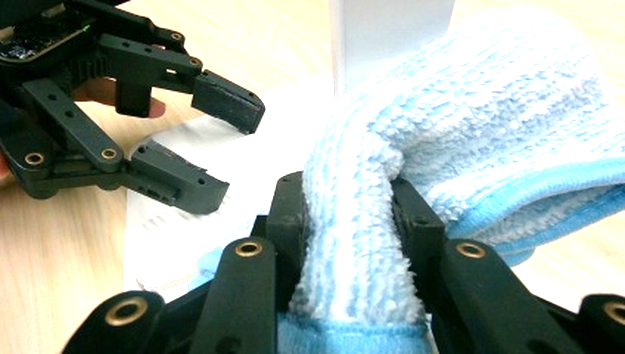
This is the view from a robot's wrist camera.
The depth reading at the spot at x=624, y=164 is 8 cm.
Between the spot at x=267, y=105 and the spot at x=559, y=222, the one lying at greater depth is the spot at x=267, y=105.
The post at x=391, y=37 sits 10 cm from the camera.
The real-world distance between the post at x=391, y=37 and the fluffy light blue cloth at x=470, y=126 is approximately 4 cm.
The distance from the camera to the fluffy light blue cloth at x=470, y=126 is 8 cm.
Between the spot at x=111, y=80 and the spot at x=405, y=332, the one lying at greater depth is the spot at x=111, y=80.
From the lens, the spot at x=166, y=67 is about 17 cm away.
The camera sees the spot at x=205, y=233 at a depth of 16 cm.
